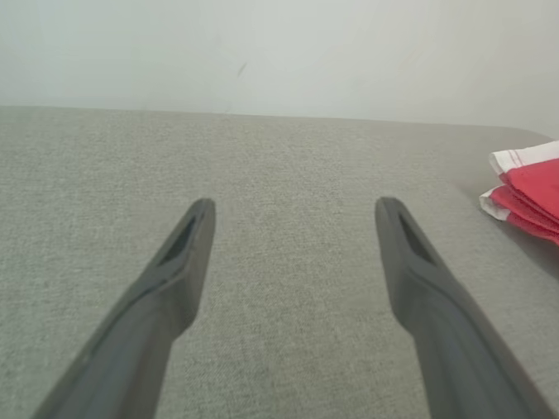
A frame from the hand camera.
Depth of the spot at column 198, row 136 from the viewer? -> 0.334m
Depth of the spot at column 537, row 98 from the viewer? -> 0.736m
Depth of the spot at column 8, row 333 from the viewer? -> 0.159m
Depth of the spot at column 275, row 288 from the viewer? -> 0.205m
Depth of the spot at column 62, row 341 from the viewer? -> 0.161m
